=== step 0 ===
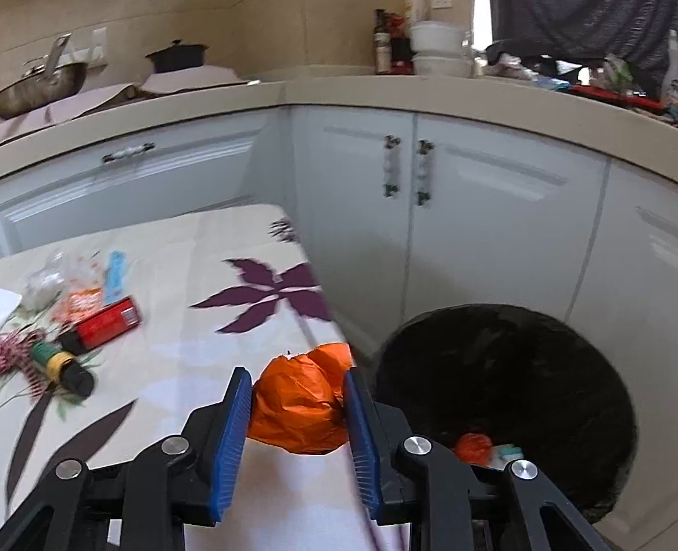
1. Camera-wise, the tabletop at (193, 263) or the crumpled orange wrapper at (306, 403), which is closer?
the crumpled orange wrapper
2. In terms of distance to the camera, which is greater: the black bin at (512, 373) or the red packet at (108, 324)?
the black bin
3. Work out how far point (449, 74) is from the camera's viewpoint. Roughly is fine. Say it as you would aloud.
thirty-five inches
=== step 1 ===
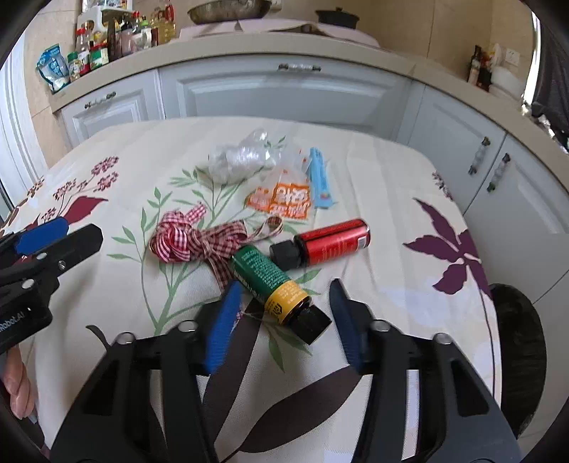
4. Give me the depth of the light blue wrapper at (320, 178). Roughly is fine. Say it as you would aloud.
eight inches
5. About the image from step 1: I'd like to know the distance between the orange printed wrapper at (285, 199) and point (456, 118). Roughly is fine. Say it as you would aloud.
twenty-five inches
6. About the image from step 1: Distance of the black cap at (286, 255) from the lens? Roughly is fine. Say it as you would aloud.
five inches
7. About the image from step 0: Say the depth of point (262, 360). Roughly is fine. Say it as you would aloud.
nine inches
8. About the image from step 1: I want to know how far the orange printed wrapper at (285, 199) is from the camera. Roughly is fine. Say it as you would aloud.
seven inches
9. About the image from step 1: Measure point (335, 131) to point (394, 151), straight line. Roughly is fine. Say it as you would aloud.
four inches
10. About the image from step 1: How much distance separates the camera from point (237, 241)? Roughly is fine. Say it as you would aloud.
six inches
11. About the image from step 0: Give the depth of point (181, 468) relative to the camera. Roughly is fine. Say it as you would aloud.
three inches
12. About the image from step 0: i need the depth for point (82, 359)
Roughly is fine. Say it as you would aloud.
eight inches
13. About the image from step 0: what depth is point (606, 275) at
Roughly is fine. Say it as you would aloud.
sixteen inches
